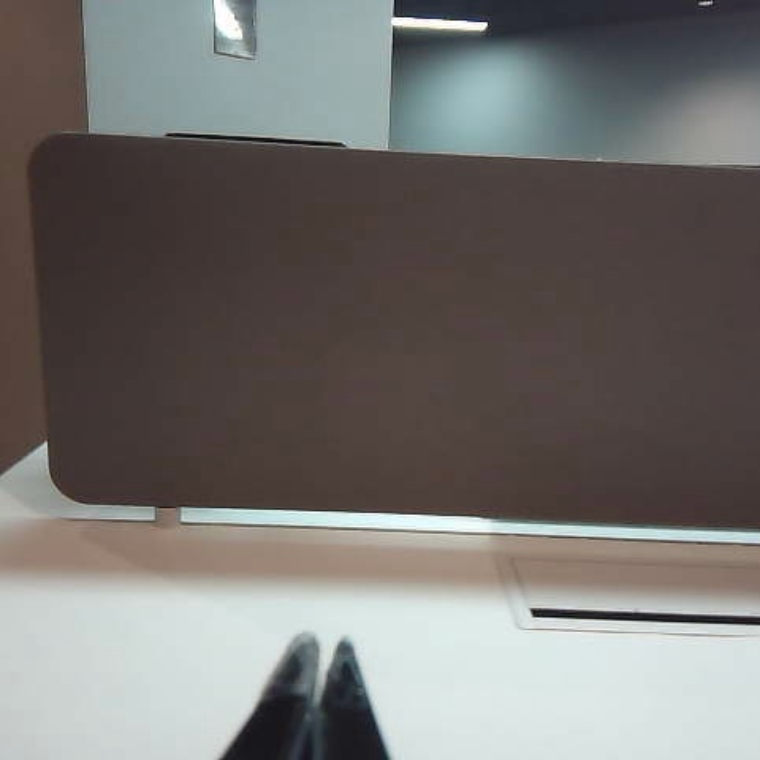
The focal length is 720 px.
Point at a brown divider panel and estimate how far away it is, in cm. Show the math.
Pixel: (474, 333)
Endpoints: (450, 513), (465, 157)
Size in pixels = √((465 − 450)² + (513 − 157)²) = 356 px
Real size ≈ 31.9 cm
Depth = focal length × real size ÷ size in pixels = 720 × 31.9 ÷ 356 = 64.5 cm
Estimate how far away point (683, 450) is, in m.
0.658
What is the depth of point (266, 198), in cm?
57.9
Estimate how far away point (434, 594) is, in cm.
58.3
